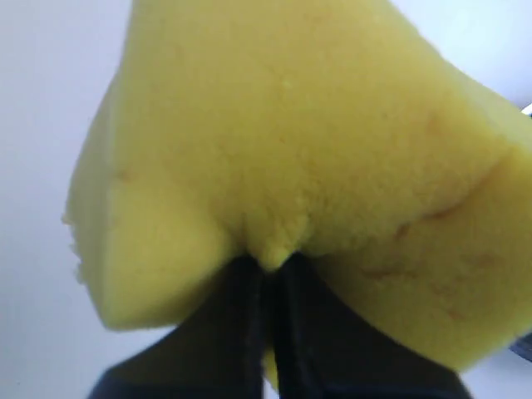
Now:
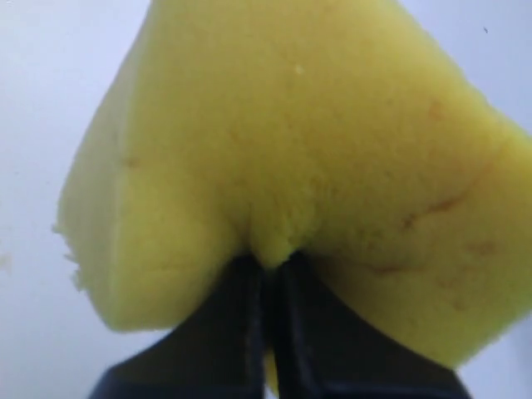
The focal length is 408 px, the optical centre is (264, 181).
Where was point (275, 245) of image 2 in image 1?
moved
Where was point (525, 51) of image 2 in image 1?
out of view
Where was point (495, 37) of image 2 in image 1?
out of view
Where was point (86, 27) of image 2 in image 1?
out of view
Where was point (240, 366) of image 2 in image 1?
on the gripper
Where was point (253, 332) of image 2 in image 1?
on the gripper
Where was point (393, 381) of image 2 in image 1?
on the gripper
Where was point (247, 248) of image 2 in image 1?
on the gripper
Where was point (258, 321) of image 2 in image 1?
on the gripper
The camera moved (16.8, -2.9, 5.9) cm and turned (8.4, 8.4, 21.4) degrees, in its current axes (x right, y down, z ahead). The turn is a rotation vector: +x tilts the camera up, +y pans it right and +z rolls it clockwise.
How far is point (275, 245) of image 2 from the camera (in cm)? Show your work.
Match in image 1: it moved, so can't triangulate
Depth: about 10.7 cm
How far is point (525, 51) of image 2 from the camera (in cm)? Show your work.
Match in image 1: out of view, so can't triangulate
Depth: about 40.6 cm
